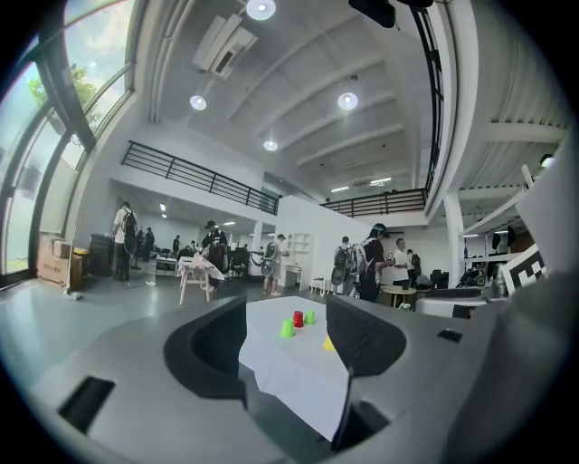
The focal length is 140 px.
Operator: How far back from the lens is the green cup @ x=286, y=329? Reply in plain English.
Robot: The camera is separated from the green cup @ x=286, y=329 by 1.9 feet.
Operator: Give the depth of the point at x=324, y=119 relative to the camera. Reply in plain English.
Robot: The z-distance from the camera to the point at x=324, y=119 is 17.0 feet.
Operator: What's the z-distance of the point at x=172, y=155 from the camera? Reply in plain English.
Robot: The estimated depth of the point at x=172, y=155 from the camera is 12.3 feet.
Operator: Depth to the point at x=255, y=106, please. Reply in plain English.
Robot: The z-distance from the camera to the point at x=255, y=106 is 15.1 feet.
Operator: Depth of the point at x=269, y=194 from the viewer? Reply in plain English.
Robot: From the lens, the point at x=269, y=194 is about 26.1 feet away.
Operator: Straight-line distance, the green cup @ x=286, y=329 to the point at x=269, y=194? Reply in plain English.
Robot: The green cup @ x=286, y=329 and the point at x=269, y=194 sit about 25.9 feet from each other.
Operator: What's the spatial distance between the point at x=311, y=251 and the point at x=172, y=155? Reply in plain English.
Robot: As the crow flies, the point at x=311, y=251 to the point at x=172, y=155 is 21.3 feet.
